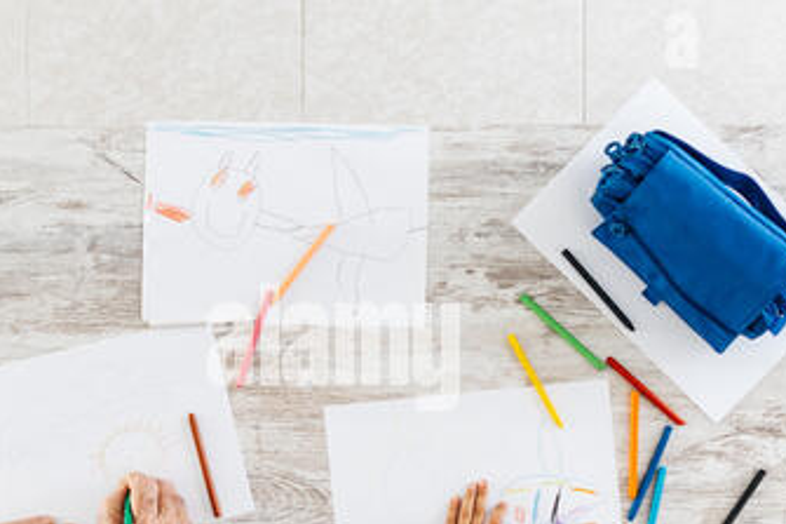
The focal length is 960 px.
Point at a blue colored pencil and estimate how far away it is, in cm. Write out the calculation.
Location: (651, 473)
Endpoints: (629, 520), (669, 426)
Size in pixels = √((669 - 629)² + (520 - 426)²) = 102 px
True size ≈ 10.7 cm
Depth = focal length × true size / size in pixels = 960 × 10.7 / 102 = 100.7 cm
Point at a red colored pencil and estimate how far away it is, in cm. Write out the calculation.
Location: (205, 466)
Endpoints: (191, 414), (219, 515)
Size in pixels = √((219 - 191)² + (515 - 414)²) = 105 px
True size ≈ 11.1 cm
Depth = focal length × true size / size in pixels = 960 × 11.1 / 105 = 101.5 cm
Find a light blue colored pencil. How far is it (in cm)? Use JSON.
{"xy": [653, 515], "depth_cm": 100.1}
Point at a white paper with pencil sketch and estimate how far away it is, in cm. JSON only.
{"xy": [95, 428], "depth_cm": 101.9}
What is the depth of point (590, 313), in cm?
101.0
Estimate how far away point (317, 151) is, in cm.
101.6
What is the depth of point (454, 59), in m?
1.40
